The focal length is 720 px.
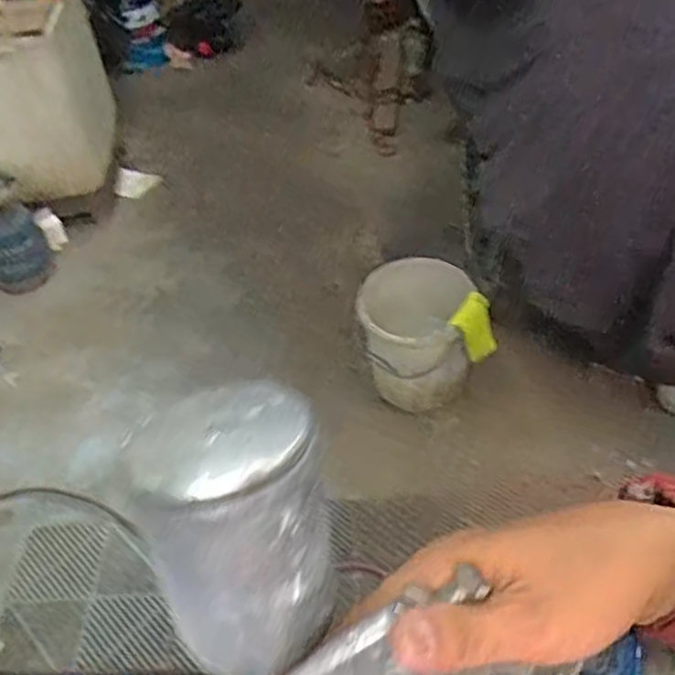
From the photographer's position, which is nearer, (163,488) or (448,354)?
(163,488)

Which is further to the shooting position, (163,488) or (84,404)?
(84,404)

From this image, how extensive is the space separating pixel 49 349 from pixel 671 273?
1699 mm

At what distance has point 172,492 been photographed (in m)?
0.255

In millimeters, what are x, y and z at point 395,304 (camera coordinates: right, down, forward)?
(158, -91, 1940)

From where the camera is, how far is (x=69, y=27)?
227.6 centimetres

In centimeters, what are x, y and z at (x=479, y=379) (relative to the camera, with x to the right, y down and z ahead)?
(36.2, 10.6, 181.8)

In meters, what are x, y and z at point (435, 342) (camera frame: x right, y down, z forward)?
(0.241, 0.012, 1.756)

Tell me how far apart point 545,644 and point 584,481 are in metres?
1.540

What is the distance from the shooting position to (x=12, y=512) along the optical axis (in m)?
1.743

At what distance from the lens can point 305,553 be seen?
28.7 cm

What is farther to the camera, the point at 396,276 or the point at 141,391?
the point at 141,391

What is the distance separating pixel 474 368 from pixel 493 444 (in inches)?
8.42

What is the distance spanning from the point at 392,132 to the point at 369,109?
16.9 centimetres

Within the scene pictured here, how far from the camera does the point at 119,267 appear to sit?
2.361 m

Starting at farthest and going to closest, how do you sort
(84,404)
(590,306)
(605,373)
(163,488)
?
(84,404) > (605,373) > (590,306) > (163,488)

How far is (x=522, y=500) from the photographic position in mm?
1856

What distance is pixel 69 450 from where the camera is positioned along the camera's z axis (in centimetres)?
198.7

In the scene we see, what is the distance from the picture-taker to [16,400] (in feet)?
6.838

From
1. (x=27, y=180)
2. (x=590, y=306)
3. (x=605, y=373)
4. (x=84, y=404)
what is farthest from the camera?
(x=27, y=180)

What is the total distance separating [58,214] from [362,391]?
1.341 metres

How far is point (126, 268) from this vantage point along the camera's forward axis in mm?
2368

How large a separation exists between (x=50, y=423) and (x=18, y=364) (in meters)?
0.230
